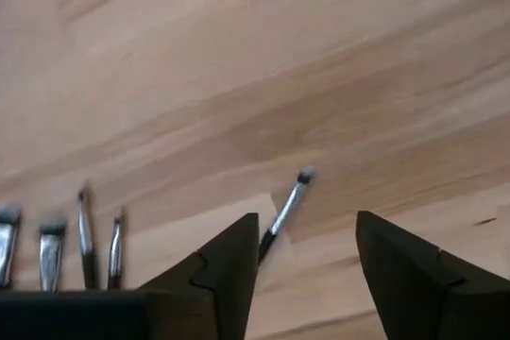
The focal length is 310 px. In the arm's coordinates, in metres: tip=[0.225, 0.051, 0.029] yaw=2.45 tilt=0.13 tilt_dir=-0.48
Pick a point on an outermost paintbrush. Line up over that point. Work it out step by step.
Outermost paintbrush: at (284, 212)
Where the gripper would land: (317, 174)
Offset right in the image ≈ -0.016 m
Offset up in the image ≈ -0.022 m
Image right, in the arm's axes = (cos(yaw), sin(yaw)) = (cos(2.45), sin(2.45)) = (-0.770, 0.638)
Image up, in the arm's axes = (-sin(yaw), cos(yaw)) = (-0.638, -0.770)
Move = offset right × image right + offset up × image up = -0.016 × (-0.770, 0.638) + (-0.022) × (-0.638, -0.770) = (0.026, 0.007) m
Target = tip + move = (0.225, 0.051) + (0.026, 0.007) = (0.251, 0.058) m
Distance to move = √(0.026² + 0.007²) = 0.027 m
Already lined up (within 0.02 m)? 0.027 ≥ 0.02, so no
